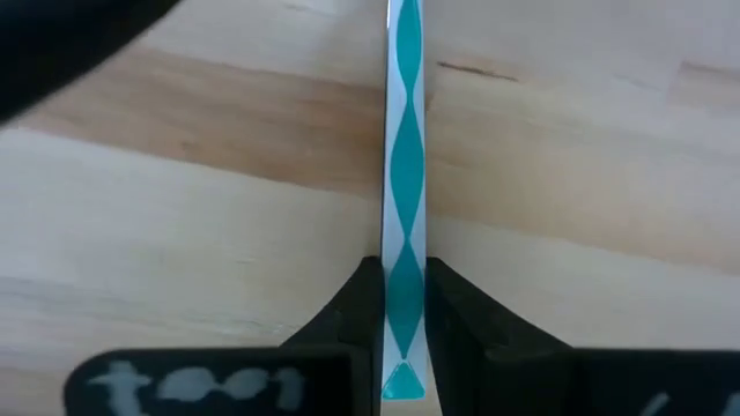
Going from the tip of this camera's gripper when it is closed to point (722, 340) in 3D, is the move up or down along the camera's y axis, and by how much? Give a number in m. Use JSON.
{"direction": "down", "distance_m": 0.023}

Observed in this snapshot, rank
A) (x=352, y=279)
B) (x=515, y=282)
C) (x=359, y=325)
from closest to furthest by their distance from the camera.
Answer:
(x=359, y=325) < (x=352, y=279) < (x=515, y=282)

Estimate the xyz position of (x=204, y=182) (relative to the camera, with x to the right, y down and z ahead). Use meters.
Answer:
(-0.046, -0.008, 0.102)

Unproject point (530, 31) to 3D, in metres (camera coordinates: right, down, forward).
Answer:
(0.039, -0.045, 0.093)

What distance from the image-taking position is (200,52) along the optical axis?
0.304 feet

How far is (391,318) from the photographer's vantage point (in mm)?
101

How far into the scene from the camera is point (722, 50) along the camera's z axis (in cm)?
9.5

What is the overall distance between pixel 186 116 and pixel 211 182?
18mm

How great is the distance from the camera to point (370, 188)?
0.338 feet

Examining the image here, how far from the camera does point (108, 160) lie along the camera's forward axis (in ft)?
0.329

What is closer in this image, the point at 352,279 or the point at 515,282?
the point at 352,279

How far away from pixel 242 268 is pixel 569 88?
0.337 feet

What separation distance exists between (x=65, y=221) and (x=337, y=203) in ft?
0.255

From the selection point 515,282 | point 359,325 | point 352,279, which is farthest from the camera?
point 515,282

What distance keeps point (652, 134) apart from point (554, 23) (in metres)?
0.041

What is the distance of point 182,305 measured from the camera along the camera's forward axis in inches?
4.45

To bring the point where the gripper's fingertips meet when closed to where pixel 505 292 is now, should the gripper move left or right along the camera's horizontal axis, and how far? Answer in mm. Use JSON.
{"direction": "right", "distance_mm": 30}

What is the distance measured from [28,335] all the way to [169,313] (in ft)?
0.153

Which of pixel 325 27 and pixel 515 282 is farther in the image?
pixel 515 282

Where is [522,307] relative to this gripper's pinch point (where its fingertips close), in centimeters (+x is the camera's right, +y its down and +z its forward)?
(3.6, 1.1, 0.5)

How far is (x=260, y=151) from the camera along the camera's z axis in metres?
0.100

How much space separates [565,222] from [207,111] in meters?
0.103

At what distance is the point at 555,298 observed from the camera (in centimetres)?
11.4

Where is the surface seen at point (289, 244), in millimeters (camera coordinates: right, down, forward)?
(-24, 9, 108)

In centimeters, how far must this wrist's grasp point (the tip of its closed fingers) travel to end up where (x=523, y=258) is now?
3.5

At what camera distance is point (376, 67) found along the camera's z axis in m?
0.094

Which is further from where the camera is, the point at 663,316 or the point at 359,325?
the point at 663,316
